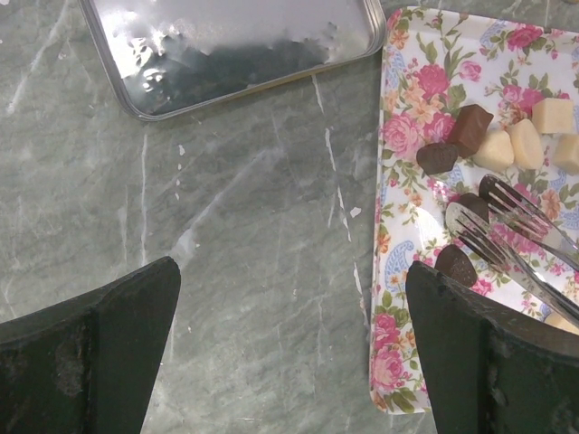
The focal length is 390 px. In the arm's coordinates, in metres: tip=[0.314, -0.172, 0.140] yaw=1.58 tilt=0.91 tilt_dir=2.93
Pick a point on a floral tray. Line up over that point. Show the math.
Floral tray: at (463, 59)
Where the gripper would land: (248, 242)
Gap right in the picture ≈ 0.161 m
Gap up in the picture ≈ 0.142 m
Picture right, in the arm's axes = (cos(yaw), sin(yaw)) = (cos(1.58), sin(1.58)) = (-0.009, 1.000)
Picture up, in the arm's axes = (-sin(yaw), cos(yaw)) = (-1.000, -0.009)
Move = gap right × picture right + gap up × picture up = 0.161 × (-0.009, 1.000) + 0.142 × (-1.000, -0.009) = (-0.143, 0.160) m
Target = tip + move = (0.314, -0.172) + (-0.143, 0.160) = (0.171, -0.012) m
Distance to move = √((-0.143)² + 0.160²) = 0.215 m
Lined up already (within 0.02 m)? 0.215 ≥ 0.02, so no
